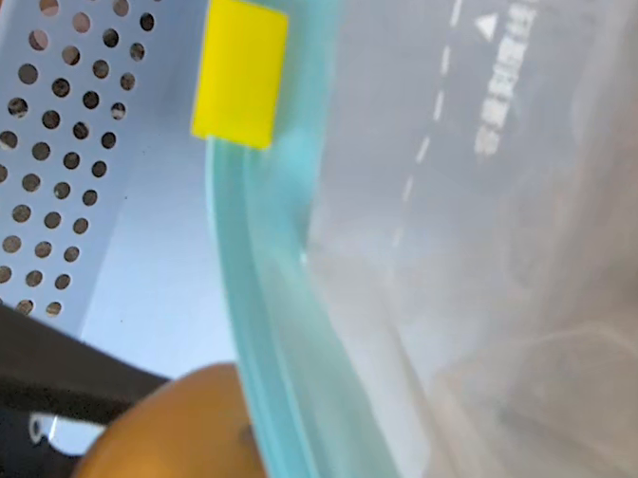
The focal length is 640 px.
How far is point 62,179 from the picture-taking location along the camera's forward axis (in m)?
0.34

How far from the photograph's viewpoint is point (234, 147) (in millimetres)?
83

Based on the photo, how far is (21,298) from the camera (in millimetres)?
343

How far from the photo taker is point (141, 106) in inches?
14.13

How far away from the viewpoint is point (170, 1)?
13.88 inches

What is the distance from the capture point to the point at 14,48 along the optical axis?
31.0cm

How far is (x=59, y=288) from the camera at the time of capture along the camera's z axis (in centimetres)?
35.9

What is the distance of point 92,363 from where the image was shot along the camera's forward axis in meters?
0.12

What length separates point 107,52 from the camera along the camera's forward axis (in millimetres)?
339
